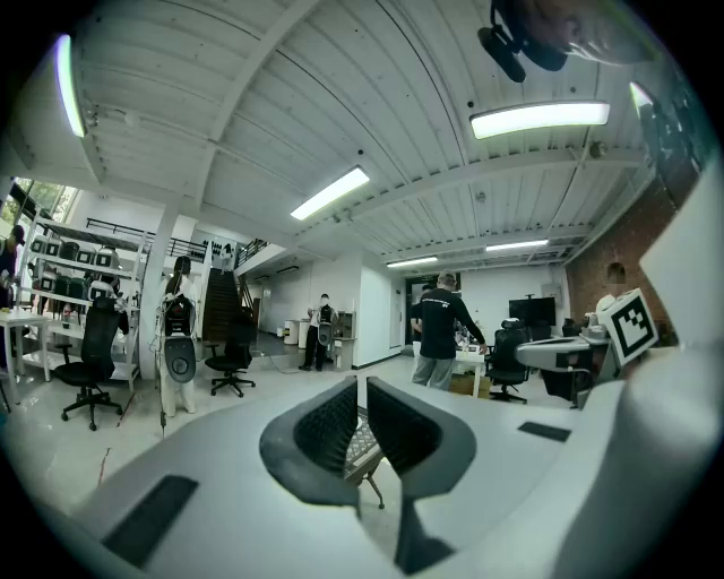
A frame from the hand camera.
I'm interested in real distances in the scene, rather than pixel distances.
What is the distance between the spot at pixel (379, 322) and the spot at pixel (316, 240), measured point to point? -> 264 centimeters
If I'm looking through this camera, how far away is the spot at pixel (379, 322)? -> 450 centimeters
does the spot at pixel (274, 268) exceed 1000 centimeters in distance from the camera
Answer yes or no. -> No
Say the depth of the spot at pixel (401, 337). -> 547 centimeters
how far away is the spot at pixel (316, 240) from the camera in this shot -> 379 centimeters
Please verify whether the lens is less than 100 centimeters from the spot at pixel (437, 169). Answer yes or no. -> No
